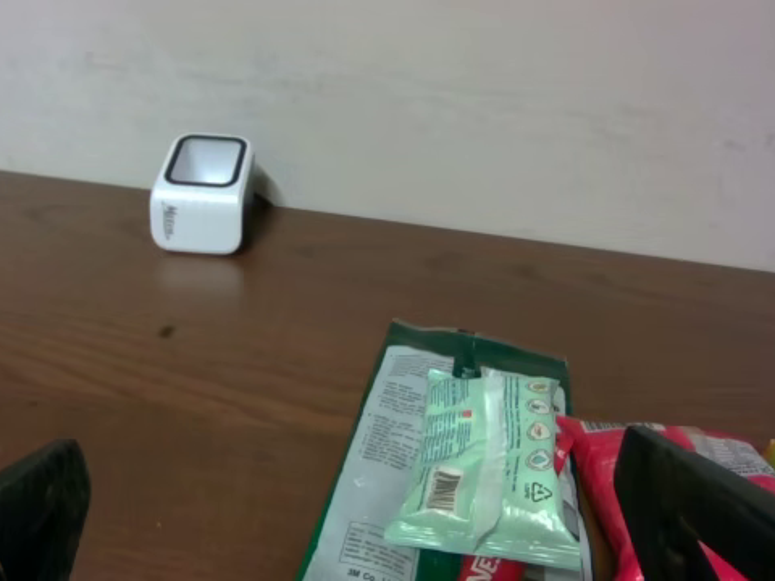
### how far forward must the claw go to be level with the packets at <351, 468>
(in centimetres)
Around 15.2cm forward.

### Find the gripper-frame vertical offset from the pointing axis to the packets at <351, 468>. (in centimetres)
The gripper should go 14.1cm down.

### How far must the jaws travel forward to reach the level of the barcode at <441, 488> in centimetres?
12.5cm ahead.

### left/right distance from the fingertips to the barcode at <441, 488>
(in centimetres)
4.9cm right, more or less.

